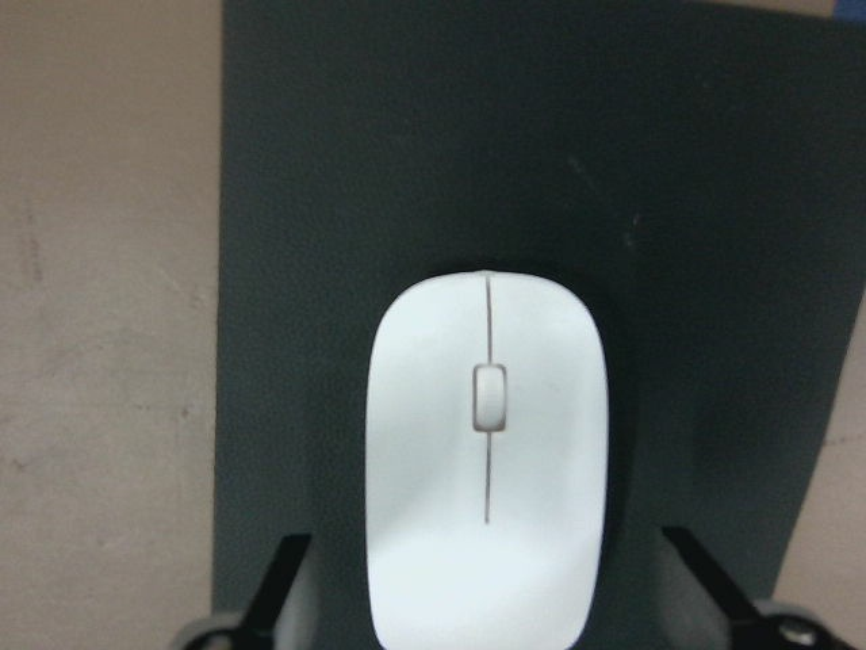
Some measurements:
Operator: Say the move that gets the fingers lined up with the white mouse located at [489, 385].
Robot: Right by 0.1 cm and up by 4.5 cm.
Operator: What's the distance from my viewpoint to the white mouse?
Robot: Around 14.9 cm.
